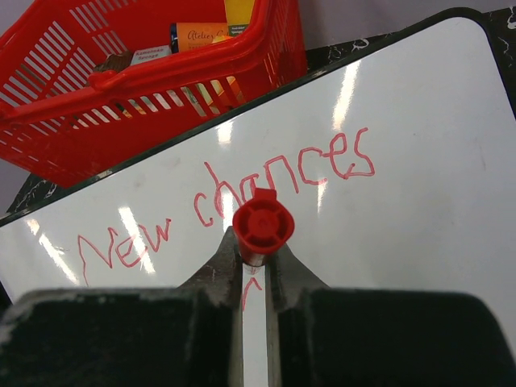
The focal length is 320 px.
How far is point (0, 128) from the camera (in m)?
0.344
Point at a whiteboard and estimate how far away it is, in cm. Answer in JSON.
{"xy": [419, 185], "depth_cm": 21.7}
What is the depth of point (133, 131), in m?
0.349
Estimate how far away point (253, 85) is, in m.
0.269
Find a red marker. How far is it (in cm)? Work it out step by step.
Position in the image: (264, 225)
Edge pixels: (251, 199), (274, 252)
Size in pixels = sqrt((274 - 251)^2 + (252 - 199)^2) = 58 px
Real size ≈ 1.4 cm
Depth = focal length * real size / size in pixels = 320 * 1.4 / 58 = 7.7 cm
